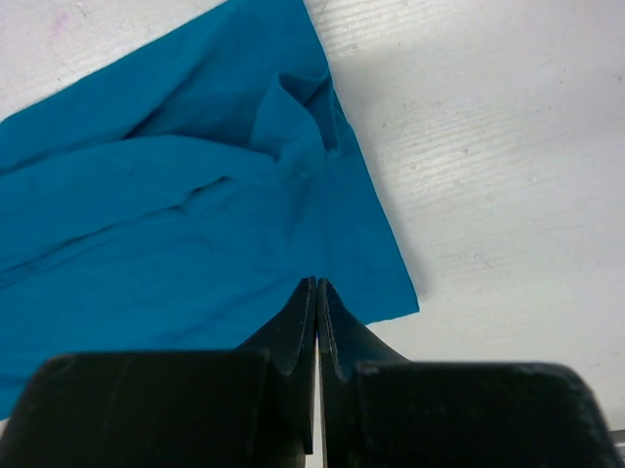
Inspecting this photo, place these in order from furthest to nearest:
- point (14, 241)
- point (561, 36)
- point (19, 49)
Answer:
point (14, 241) → point (19, 49) → point (561, 36)

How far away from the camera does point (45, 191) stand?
0.220 metres

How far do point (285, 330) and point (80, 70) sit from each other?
19.4 cm

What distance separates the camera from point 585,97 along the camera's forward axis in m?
0.184

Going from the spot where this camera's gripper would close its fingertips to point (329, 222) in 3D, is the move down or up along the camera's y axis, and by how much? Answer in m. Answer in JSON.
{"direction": "up", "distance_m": 0.028}

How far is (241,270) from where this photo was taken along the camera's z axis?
0.239 meters

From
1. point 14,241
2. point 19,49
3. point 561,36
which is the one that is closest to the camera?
point 561,36

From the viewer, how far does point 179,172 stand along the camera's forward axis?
8.16 inches

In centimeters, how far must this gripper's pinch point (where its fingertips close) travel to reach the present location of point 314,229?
7.8

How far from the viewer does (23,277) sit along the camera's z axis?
0.254 metres

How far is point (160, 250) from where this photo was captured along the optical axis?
0.237m

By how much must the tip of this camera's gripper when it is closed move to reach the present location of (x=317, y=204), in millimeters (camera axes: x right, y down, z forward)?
(0, -38, 67)

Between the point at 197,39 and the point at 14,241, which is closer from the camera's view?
the point at 197,39

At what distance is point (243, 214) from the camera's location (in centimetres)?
22.3

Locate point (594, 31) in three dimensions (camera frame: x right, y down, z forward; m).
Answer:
(0.124, -0.095, 0.172)

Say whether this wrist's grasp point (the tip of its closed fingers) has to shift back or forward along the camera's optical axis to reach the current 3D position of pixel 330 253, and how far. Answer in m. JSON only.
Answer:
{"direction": "forward", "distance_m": 0.079}

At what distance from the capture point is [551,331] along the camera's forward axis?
24.5 centimetres

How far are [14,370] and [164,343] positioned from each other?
5.33 inches

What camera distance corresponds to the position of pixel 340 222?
22.0 cm

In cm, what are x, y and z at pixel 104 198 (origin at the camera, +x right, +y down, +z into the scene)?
(-12.7, -2.5, 22.3)

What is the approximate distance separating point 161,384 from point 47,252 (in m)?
0.271

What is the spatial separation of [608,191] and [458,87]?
0.101 meters

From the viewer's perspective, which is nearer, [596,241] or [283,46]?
[283,46]

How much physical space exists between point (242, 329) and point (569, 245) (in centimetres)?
20.7

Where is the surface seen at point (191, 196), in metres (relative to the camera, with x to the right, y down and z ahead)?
(-0.073, -0.025, 0.218)

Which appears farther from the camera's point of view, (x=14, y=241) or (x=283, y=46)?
(x=14, y=241)

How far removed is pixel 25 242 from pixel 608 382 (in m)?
0.397
